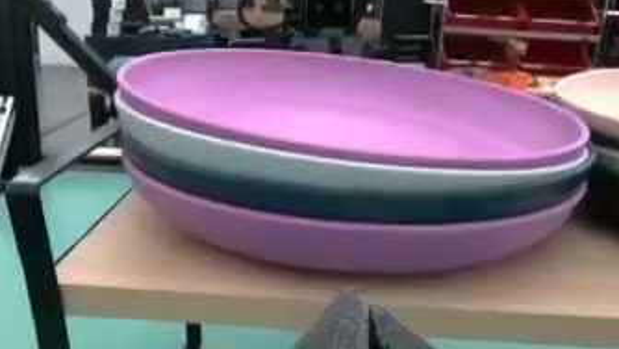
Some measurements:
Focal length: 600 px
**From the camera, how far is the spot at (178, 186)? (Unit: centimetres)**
19.3 centimetres.

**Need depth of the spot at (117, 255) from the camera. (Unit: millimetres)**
209 millimetres.

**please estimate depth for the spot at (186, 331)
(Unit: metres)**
0.432 metres.

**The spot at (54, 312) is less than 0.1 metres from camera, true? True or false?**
False.

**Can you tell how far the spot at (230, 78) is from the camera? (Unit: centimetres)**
30.3 centimetres.

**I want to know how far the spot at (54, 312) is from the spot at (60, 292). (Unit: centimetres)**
0.7 centimetres.

